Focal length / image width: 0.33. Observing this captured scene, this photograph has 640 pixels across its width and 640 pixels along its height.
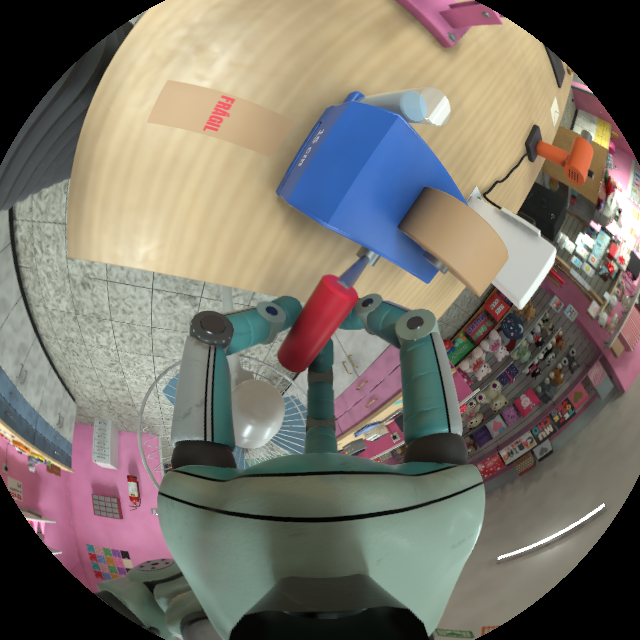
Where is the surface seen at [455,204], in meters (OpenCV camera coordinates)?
(0.109, -0.093, 0.130)

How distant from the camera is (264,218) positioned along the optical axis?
0.23 metres

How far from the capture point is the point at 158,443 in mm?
2148

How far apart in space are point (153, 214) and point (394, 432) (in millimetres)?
2147

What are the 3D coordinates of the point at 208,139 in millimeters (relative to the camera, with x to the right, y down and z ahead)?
(-111, -180, 139)

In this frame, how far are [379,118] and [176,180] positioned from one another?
20.2 centimetres

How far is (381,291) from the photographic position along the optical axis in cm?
39.9

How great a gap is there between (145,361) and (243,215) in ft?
5.93

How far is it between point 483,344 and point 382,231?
11.983 ft

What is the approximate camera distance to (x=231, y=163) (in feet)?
0.55

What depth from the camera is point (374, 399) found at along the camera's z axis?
1288mm

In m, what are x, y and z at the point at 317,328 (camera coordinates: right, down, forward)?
(-0.001, 0.004, 0.108)

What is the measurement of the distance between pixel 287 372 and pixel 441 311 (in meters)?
1.82

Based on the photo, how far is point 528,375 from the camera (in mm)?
2331

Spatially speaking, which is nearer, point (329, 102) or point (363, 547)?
point (363, 547)

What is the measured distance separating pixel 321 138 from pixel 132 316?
1.55 meters

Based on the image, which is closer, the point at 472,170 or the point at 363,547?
the point at 363,547

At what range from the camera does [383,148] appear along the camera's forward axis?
12.3 cm

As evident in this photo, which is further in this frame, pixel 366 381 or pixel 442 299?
pixel 366 381

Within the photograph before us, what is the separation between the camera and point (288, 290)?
31.8 centimetres

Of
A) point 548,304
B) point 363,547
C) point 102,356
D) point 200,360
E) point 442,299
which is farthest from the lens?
point 548,304

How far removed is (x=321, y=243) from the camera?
11.08 inches

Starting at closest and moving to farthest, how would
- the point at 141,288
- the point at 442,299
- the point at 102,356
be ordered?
the point at 442,299, the point at 141,288, the point at 102,356
